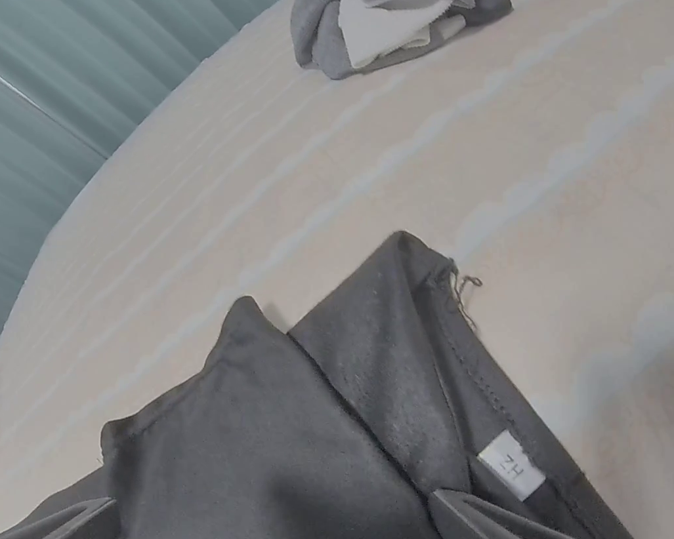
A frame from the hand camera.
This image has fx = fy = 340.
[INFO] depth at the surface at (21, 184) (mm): 1257
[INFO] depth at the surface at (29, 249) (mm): 1470
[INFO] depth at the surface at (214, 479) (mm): 132
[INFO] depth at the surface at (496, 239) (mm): 144
